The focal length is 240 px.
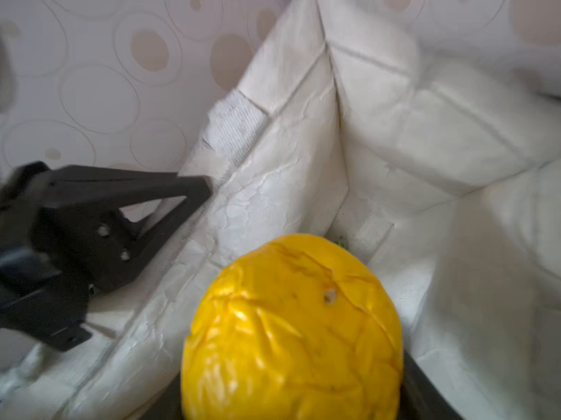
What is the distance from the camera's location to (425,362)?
16.6cm

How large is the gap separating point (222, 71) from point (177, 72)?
92 millimetres

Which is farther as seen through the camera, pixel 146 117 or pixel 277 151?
pixel 146 117

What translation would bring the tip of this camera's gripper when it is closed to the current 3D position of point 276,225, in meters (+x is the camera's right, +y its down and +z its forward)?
(-0.010, -0.038, 0.102)

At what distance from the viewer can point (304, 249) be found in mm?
76

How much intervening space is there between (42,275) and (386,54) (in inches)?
7.44

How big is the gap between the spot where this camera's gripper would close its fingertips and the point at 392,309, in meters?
0.043

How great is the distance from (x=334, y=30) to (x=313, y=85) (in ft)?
0.099

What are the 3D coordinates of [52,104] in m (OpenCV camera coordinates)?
(-0.339, -0.149, 0.382)

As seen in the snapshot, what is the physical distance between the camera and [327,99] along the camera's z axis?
0.526 feet

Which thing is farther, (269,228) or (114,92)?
(114,92)

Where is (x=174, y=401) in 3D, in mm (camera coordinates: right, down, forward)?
(-27, 46, 63)

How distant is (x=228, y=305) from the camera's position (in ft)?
0.209

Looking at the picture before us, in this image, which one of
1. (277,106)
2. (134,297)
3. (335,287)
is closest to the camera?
(335,287)

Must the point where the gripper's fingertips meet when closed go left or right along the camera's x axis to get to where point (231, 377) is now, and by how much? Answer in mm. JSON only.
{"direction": "left", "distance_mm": 18}

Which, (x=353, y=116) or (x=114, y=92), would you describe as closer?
(x=353, y=116)

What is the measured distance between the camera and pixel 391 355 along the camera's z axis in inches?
2.38

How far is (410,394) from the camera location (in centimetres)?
5.6

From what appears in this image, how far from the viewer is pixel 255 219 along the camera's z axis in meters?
0.190

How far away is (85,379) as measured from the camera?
163mm

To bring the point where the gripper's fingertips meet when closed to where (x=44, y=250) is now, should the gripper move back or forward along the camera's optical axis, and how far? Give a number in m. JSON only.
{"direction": "forward", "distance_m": 0.023}

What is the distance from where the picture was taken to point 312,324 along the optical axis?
0.059 m

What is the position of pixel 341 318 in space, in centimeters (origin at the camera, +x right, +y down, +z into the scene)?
(1.7, 2.7, 6.2)

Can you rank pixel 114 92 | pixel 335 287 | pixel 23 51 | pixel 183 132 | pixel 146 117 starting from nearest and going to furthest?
1. pixel 335 287
2. pixel 23 51
3. pixel 114 92
4. pixel 146 117
5. pixel 183 132

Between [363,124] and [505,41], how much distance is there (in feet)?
1.175

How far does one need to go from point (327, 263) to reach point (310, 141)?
4.64 inches
